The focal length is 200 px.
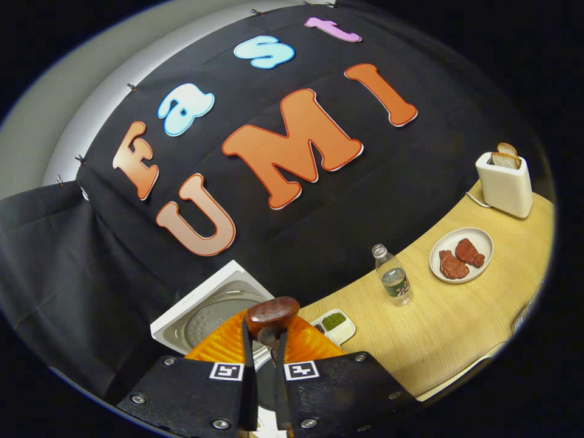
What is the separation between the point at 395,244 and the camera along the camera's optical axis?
64.9 cm

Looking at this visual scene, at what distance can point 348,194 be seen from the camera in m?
0.602

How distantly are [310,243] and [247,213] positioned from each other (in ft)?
0.782

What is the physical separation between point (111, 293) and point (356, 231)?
113.6cm

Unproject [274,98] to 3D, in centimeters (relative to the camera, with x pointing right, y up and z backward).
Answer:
(-3.7, 43.6, -51.0)

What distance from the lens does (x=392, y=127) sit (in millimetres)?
523

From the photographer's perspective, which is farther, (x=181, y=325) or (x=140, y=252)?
(x=140, y=252)

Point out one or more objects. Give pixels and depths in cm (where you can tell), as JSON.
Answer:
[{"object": "small white dish", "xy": [342, 331], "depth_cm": 46.8}, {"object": "plate", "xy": [473, 271]}, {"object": "white toaster", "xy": [505, 182]}, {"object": "water bottle", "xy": [393, 277]}]

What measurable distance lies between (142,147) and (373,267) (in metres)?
1.031

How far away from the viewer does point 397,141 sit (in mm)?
538

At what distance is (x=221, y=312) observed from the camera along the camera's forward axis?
28.4 cm

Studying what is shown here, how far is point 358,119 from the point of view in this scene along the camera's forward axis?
1.719 ft

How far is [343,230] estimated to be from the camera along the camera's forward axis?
0.640 m

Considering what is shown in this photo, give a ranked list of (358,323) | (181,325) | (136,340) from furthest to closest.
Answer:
(136,340) → (358,323) → (181,325)

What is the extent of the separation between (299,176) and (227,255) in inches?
16.06

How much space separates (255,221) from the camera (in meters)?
0.637

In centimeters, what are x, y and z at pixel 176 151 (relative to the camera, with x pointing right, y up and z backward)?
(-39.5, 27.7, -55.8)

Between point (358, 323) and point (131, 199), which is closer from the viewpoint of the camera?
point (358, 323)
